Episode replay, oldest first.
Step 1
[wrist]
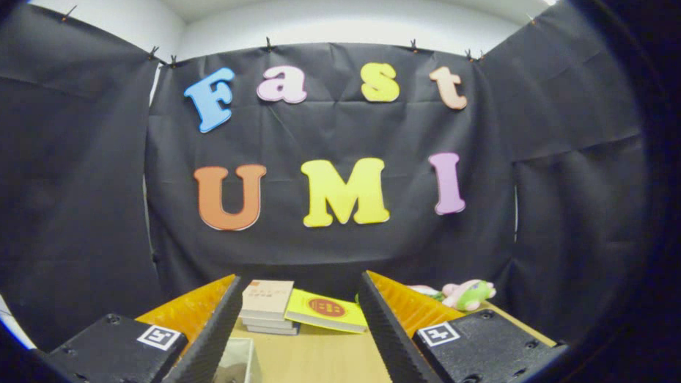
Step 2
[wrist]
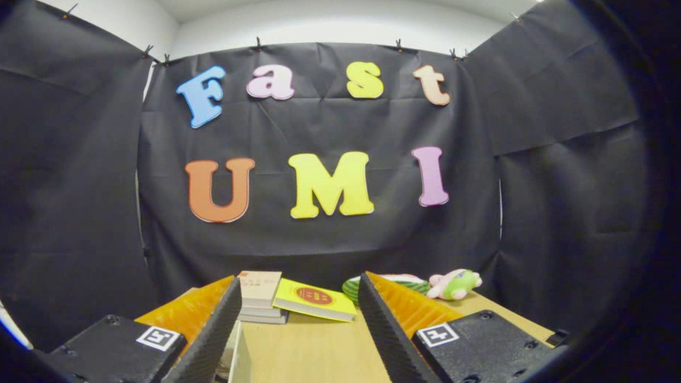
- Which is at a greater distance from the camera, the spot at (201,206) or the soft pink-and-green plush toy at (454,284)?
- the spot at (201,206)
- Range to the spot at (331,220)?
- about 100.9 cm
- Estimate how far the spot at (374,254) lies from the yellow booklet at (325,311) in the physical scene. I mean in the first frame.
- about 37.9 cm
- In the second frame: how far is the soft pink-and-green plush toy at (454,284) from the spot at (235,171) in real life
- about 101.1 cm
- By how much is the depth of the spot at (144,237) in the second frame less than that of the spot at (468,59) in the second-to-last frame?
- 17.9 cm
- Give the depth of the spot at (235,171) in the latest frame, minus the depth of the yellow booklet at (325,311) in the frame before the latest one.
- 33.0 cm
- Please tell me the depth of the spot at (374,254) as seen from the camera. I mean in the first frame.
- about 96.3 cm
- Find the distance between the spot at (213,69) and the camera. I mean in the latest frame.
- about 101.3 cm
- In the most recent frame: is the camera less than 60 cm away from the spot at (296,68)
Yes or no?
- no
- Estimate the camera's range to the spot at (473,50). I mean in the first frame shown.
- about 118.1 cm
